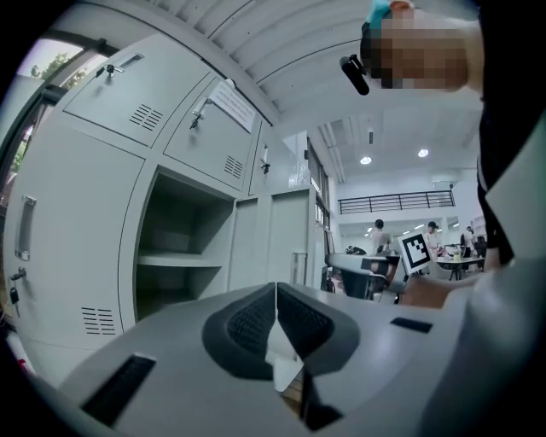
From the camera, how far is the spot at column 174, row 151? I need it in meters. around 0.249 meters
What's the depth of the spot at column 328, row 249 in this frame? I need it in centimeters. around 211.8 centimeters
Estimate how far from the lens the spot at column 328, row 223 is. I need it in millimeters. around 5126 millimeters
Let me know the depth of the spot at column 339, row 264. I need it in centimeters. around 21.1 centimeters
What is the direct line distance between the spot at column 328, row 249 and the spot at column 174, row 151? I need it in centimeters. around 232.9 centimeters
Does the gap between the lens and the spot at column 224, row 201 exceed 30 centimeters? yes
